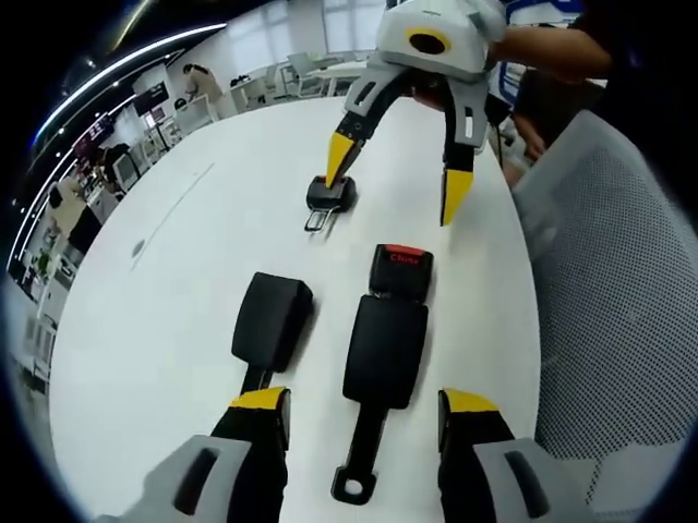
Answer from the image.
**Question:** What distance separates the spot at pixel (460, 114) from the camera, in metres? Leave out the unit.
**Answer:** 0.13

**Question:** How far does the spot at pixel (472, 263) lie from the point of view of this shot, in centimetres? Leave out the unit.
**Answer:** 21

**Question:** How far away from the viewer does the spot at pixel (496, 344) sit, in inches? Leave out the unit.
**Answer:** 7

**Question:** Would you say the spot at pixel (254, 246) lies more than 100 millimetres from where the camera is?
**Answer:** yes

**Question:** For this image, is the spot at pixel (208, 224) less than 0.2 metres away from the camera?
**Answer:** no

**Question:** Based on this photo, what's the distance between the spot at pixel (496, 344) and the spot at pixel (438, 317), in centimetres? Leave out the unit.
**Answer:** 6

